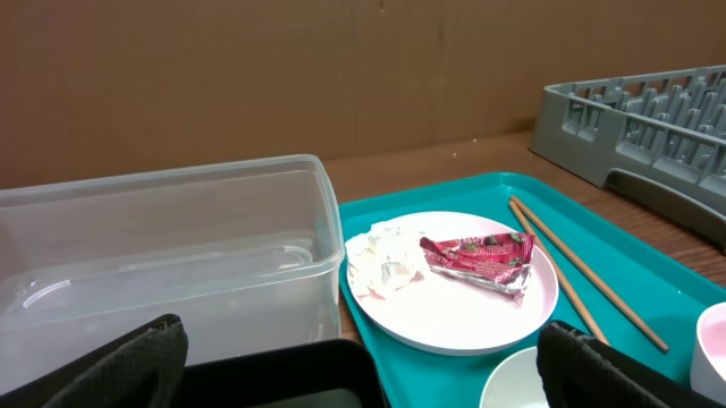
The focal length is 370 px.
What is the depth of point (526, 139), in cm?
67.0
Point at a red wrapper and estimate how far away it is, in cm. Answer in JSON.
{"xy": [488, 261], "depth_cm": 32.6}
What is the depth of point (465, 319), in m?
0.304
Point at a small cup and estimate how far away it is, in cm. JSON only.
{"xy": [709, 355], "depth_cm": 22.5}
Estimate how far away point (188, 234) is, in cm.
37.4
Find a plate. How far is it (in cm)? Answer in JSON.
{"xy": [447, 316], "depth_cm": 30.8}
